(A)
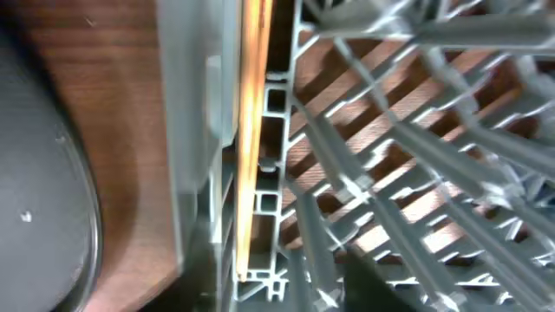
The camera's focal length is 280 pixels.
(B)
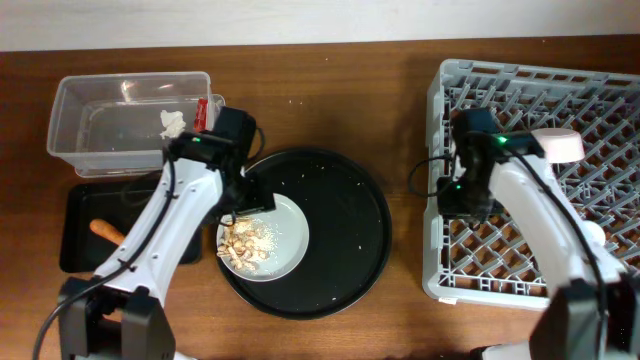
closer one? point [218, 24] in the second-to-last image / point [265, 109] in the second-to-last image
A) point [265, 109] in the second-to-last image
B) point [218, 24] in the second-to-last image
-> B) point [218, 24] in the second-to-last image
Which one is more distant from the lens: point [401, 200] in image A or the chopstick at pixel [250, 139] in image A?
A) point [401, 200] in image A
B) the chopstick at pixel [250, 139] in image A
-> A) point [401, 200] in image A
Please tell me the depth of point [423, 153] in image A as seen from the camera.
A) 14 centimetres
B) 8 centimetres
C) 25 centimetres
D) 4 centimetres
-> A) 14 centimetres
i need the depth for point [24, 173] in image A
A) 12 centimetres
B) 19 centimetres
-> B) 19 centimetres
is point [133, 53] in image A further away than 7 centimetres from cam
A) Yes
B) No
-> A) Yes
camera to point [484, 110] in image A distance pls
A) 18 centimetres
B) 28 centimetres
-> A) 18 centimetres
